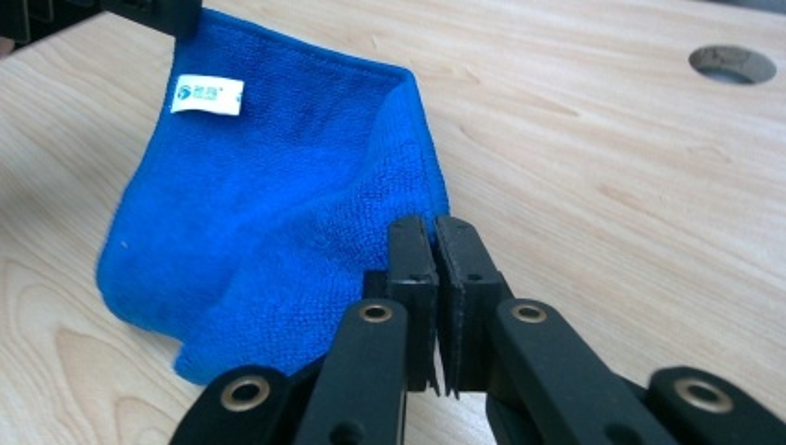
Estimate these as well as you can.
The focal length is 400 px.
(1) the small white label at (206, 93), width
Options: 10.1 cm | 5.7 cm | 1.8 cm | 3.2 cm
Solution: 1.8 cm
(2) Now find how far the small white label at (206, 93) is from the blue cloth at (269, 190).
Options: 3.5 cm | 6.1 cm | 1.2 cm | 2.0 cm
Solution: 6.1 cm
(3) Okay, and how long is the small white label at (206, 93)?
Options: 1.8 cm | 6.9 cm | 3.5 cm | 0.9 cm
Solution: 3.5 cm
